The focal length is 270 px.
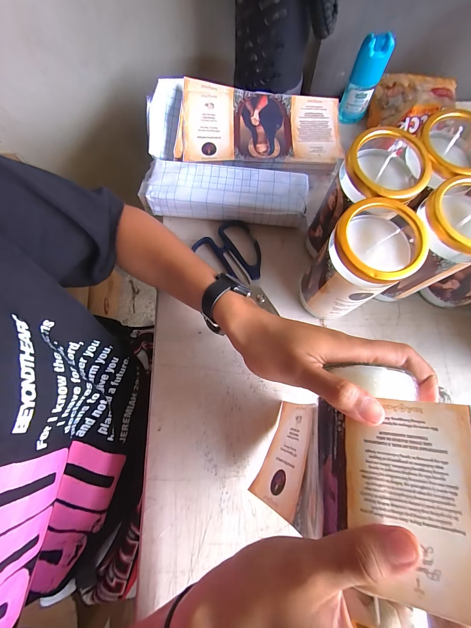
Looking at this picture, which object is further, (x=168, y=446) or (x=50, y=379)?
(x=168, y=446)

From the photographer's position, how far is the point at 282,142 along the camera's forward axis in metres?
0.370

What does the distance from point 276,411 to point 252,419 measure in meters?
0.029

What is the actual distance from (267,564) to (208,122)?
459 mm

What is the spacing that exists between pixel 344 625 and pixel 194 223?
0.379m

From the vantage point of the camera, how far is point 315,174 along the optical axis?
35.0 cm

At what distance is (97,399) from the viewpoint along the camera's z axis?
295 mm

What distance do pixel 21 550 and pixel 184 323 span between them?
237 mm

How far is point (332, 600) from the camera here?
14.1cm

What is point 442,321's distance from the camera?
33.7 centimetres

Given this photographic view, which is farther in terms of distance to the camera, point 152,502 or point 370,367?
point 152,502

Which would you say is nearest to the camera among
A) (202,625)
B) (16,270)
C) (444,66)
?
(202,625)

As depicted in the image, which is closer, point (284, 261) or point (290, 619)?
point (290, 619)

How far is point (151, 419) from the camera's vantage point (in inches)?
11.98

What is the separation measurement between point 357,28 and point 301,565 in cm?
59.4

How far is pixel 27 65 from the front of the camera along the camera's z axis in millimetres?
463

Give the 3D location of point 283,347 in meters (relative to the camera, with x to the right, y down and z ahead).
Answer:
(0.035, 0.025, 0.196)

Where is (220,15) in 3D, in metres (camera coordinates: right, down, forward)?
(-0.022, -0.447, 0.405)

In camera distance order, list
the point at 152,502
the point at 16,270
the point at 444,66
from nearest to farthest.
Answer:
the point at 16,270
the point at 152,502
the point at 444,66

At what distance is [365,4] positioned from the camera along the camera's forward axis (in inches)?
13.86

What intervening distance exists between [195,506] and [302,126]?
0.490 metres

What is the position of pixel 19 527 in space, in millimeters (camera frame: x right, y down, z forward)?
(-167, 165, 209)

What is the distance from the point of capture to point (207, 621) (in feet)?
0.520
